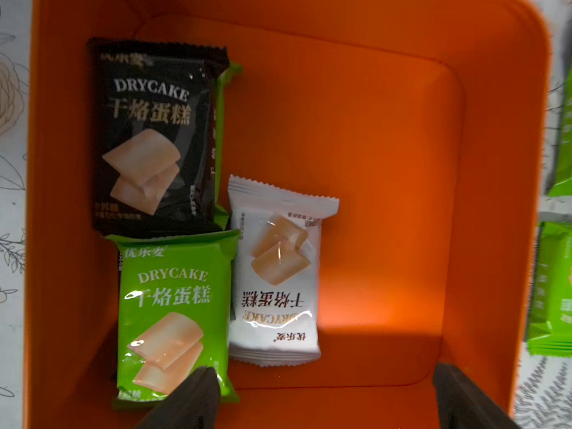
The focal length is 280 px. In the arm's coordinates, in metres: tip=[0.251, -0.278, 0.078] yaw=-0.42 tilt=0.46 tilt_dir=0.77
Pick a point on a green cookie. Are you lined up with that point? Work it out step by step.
Green cookie: at (174, 313)
Going straight down, the gripper lands at: (302, 318)
Error right in the image ≈ -0.057 m
Error up in the image ≈ 0.012 m
Image right, in the arm's axes = (cos(yaw), sin(yaw)) = (cos(-0.42), sin(-0.42)) = (0.913, -0.408)
Image up, in the arm's axes = (-sin(yaw), cos(yaw)) = (0.408, 0.913)
Move = error right * image right + error up * image up = -0.057 * (0.913, -0.408) + 0.012 * (0.408, 0.913) = (-0.047, 0.034) m
Goal = tip + move = (0.251, -0.278) + (-0.047, 0.034) = (0.204, -0.244) m
Distance to move = sqrt((-0.047)^2 + 0.034^2) = 0.058 m
Lined up (within 0.02 m)? 0.058 >= 0.02, so no
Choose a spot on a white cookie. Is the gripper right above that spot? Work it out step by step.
White cookie: at (278, 271)
Going straight down, the gripper lands at: (302, 318)
Error right in the image ≈ -0.012 m
Error up in the image ≈ 0.024 m
Image right, in the arm's axes = (cos(yaw), sin(yaw)) = (cos(-0.42), sin(-0.42)) = (0.913, -0.408)
Image up, in the arm's axes = (-sin(yaw), cos(yaw)) = (0.408, 0.913)
Move = error right * image right + error up * image up = -0.012 * (0.913, -0.408) + 0.024 * (0.408, 0.913) = (-0.001, 0.027) m
Goal = tip + move = (0.251, -0.278) + (-0.001, 0.027) = (0.250, -0.251) m
Distance to move = sqrt((-0.001)^2 + 0.027^2) = 0.027 m
Lined up (within 0.02 m)? 0.027 >= 0.02, so no
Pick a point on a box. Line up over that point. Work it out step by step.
Box: at (498, 185)
Going straight down, the gripper lands at: (302, 318)
Error right in the image ≈ 0.099 m
Error up in the image ≈ 0.064 m
Image right, in the arm's axes = (cos(yaw), sin(yaw)) = (cos(-0.42), sin(-0.42)) = (0.913, -0.408)
Image up, in the arm's axes = (-sin(yaw), cos(yaw)) = (0.408, 0.913)
Move = error right * image right + error up * image up = 0.099 * (0.913, -0.408) + 0.064 * (0.408, 0.913) = (0.116, 0.018) m
Goal = tip + move = (0.251, -0.278) + (0.116, 0.018) = (0.367, -0.260) m
Distance to move = sqrt(0.116^2 + 0.018^2) = 0.117 m
Lined up before the move (within 0.02 m)? 0.117 >= 0.02, so no
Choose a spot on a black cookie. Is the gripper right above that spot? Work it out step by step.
Black cookie: at (158, 137)
Going straight down, the gripper lands at: (302, 318)
Error right in the image ≈ -0.060 m
Error up in the image ≈ 0.081 m
Image right, in the arm's axes = (cos(yaw), sin(yaw)) = (cos(-0.42), sin(-0.42)) = (0.913, -0.408)
Image up, in the arm's axes = (-sin(yaw), cos(yaw)) = (0.408, 0.913)
Move = error right * image right + error up * image up = -0.060 * (0.913, -0.408) + 0.081 * (0.408, 0.913) = (-0.022, 0.098) m
Goal = tip + move = (0.251, -0.278) + (-0.022, 0.098) = (0.229, -0.180) m
Distance to move = sqrt((-0.022)^2 + 0.098^2) = 0.100 m
Lined up (within 0.02 m)? 0.100 >= 0.02, so no
